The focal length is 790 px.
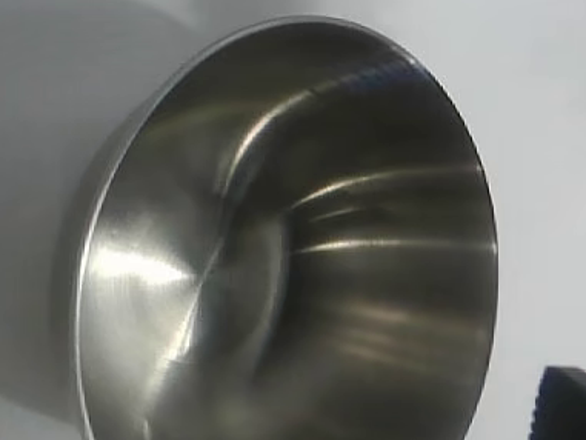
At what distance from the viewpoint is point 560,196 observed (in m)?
0.598

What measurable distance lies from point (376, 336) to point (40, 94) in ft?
0.642

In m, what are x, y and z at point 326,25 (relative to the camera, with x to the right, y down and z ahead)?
(0.013, -0.076, 0.314)

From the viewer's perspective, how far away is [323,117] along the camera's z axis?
0.372 meters

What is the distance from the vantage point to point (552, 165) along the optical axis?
591mm

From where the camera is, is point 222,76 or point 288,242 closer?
point 222,76

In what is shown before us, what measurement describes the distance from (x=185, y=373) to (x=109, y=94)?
139mm

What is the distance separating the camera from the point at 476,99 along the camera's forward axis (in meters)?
0.530

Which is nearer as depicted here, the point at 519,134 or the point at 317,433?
the point at 317,433

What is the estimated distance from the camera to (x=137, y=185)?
370 mm

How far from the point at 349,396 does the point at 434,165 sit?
12.1 cm

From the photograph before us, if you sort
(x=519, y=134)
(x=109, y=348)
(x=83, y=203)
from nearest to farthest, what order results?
(x=83, y=203) < (x=109, y=348) < (x=519, y=134)

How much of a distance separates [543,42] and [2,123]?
39.9 cm

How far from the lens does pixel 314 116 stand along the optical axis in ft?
1.222

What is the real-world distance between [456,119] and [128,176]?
0.150 m

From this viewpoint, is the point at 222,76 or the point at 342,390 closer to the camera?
the point at 222,76

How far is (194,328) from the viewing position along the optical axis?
0.387m

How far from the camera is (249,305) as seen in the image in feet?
1.318

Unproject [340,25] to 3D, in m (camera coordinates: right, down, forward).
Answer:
(0.019, -0.076, 0.316)

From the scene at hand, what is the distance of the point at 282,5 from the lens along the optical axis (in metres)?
0.423

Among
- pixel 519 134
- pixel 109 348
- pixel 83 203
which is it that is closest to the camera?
pixel 83 203

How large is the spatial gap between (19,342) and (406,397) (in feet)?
0.594

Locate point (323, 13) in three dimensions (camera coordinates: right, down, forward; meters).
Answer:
(0.017, -0.114, 0.442)
